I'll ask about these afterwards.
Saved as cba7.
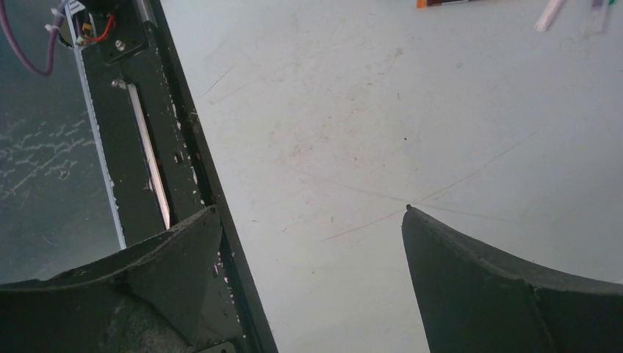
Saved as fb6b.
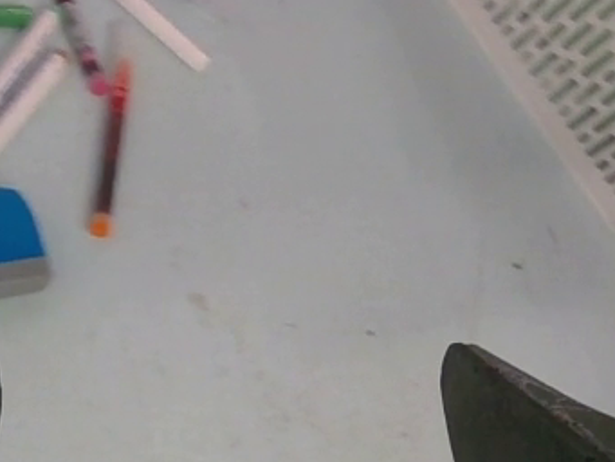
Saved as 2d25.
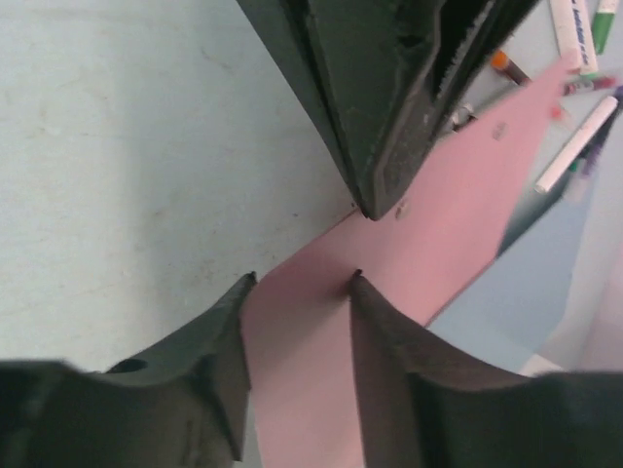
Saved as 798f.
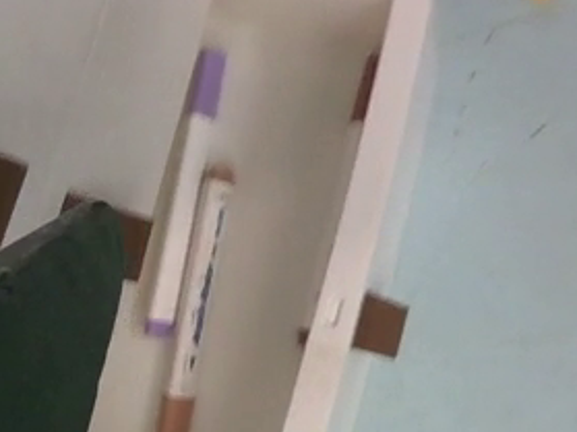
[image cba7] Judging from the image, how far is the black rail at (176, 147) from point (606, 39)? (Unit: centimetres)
The real-world distance between the black rail at (176, 147) and point (606, 39) is approximately 51.6 centimetres.
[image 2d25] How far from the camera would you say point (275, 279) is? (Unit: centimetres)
From the lens, point (275, 279) is about 11.8 centimetres away.
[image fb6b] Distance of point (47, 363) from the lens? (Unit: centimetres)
Along the camera's viewing axis, point (47, 363) is 36.4 centimetres out.
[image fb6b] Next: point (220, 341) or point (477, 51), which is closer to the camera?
Between point (477, 51) and point (220, 341), the nearer to the camera turns out to be point (220, 341).
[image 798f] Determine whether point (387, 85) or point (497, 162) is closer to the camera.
Of point (387, 85) and point (497, 162), the shallower in depth is point (387, 85).
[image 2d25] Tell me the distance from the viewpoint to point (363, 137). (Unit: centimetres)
Seen from the camera, point (363, 137) lies at a depth of 8.7 centimetres.
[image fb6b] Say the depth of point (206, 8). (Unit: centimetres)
Point (206, 8) appears at a camera distance of 50.9 centimetres.
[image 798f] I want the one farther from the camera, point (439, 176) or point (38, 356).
Of the two, point (439, 176) and point (38, 356), the farther is point (439, 176).
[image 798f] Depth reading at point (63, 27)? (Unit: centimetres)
The estimated depth of point (63, 27) from the camera is 22.9 centimetres.
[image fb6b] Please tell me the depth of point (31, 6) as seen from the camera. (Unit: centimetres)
The z-distance from the camera to point (31, 6) is 44.5 centimetres.
